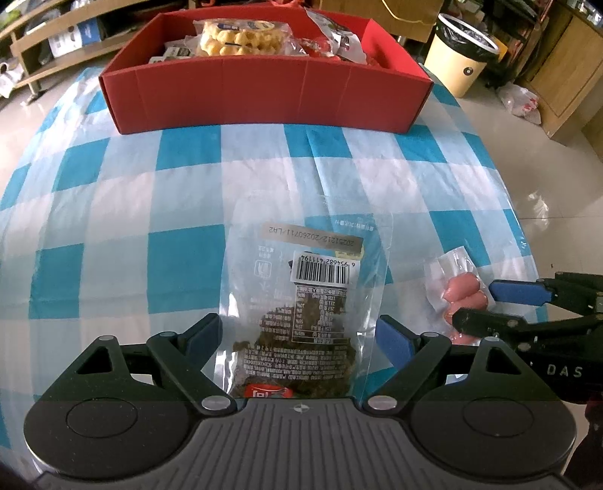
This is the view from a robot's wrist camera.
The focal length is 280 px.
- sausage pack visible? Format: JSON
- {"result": true}
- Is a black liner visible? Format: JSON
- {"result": true}
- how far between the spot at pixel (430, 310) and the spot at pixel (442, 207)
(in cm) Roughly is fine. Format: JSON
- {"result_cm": 10}
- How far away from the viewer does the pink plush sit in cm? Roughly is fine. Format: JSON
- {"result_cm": null}
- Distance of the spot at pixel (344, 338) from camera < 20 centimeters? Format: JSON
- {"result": true}
